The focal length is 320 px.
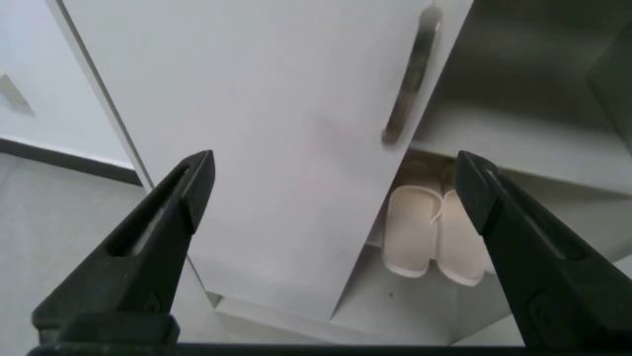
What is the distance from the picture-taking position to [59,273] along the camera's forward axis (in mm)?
742

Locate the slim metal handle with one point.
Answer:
[410,73]
